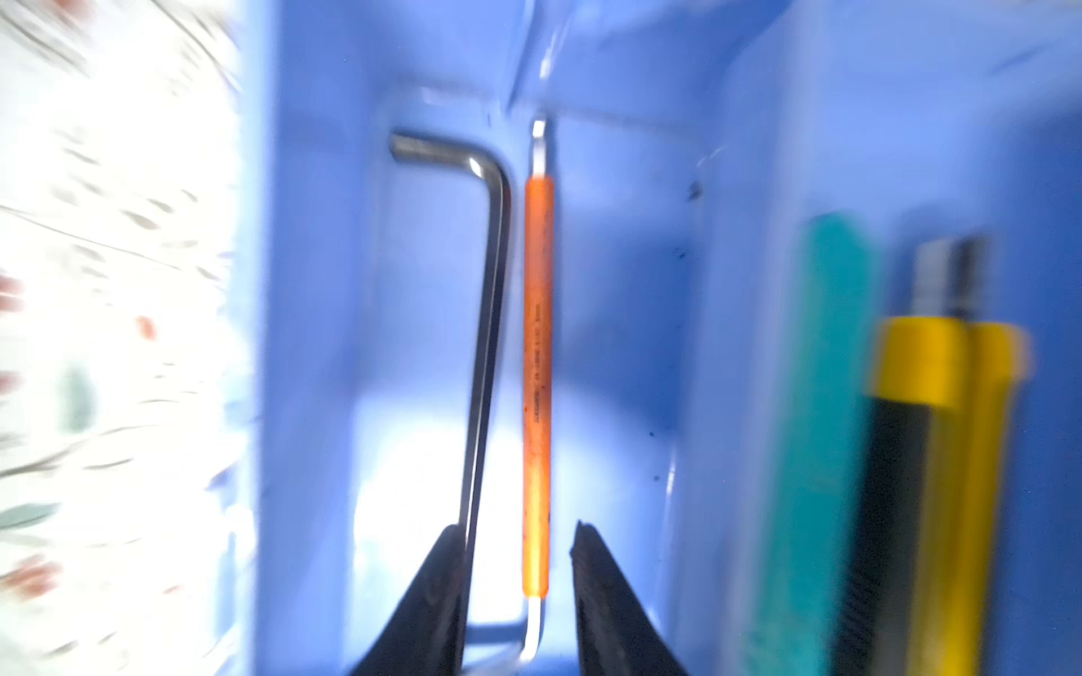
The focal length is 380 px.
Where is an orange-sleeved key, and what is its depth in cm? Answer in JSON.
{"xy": [539, 186], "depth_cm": 14.4}
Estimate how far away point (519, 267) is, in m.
0.153
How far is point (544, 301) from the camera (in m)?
0.148
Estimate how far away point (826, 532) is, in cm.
8.7
